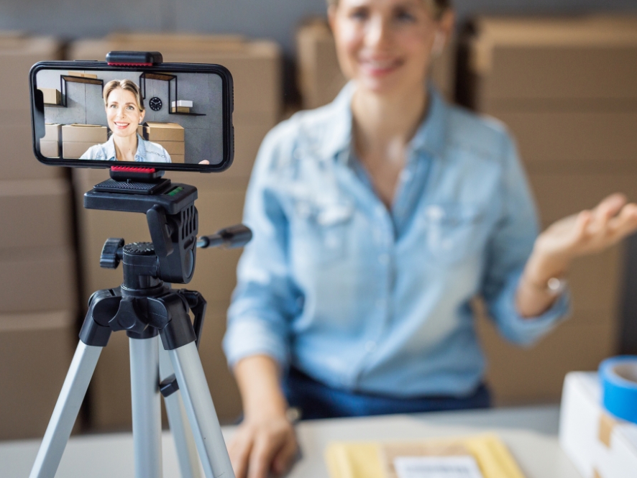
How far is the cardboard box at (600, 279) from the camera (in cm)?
174.0
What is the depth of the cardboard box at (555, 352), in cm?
174.2
